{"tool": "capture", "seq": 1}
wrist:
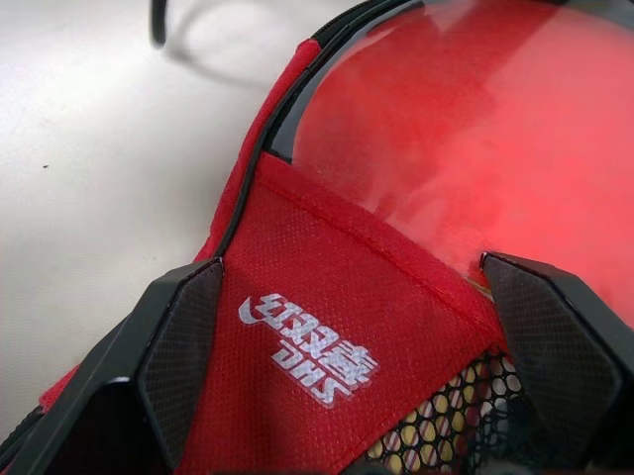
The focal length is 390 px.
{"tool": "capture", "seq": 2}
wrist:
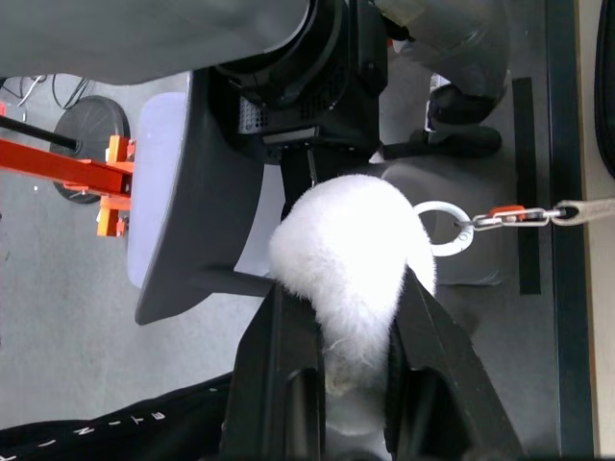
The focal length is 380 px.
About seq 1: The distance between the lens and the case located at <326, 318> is 9.5 centimeters.
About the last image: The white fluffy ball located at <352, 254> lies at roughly 7.0 centimeters from the camera.
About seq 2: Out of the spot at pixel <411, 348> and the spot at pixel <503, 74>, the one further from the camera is the spot at pixel <503, 74>.
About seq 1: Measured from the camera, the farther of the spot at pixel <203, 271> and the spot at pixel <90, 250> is the spot at pixel <90, 250>.
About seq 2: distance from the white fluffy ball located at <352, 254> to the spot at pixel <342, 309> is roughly 1.0 centimeters
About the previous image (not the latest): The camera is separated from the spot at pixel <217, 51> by 16.7 centimeters.
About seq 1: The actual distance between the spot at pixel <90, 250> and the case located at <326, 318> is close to 8.0 centimeters.
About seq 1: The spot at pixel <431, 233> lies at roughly 10.8 centimeters from the camera.
